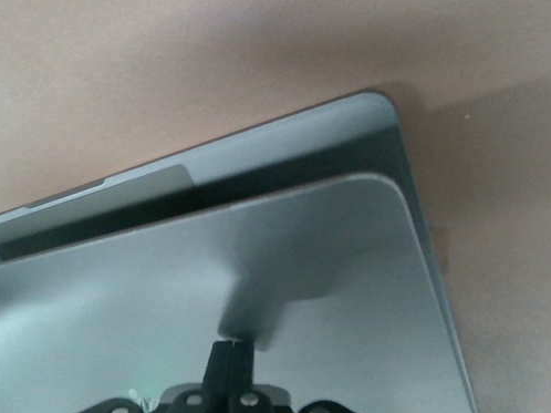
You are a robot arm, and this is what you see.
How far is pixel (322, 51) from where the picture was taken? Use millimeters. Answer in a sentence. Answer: Pixel (322, 51) lies at roughly 151 millimeters from the camera.
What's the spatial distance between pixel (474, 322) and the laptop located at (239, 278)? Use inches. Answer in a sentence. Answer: Measured in 3D, the distance from pixel (474, 322) to the laptop located at (239, 278) is 4.4 inches.
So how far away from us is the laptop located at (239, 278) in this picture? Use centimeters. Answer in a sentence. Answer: The range from the camera to the laptop located at (239, 278) is 14.6 centimeters.
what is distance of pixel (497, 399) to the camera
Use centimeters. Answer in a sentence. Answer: The z-distance from the camera to pixel (497, 399) is 20.5 centimeters.
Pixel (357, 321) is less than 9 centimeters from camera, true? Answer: no
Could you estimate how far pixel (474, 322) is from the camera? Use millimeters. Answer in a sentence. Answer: The range from the camera to pixel (474, 322) is 188 millimeters.
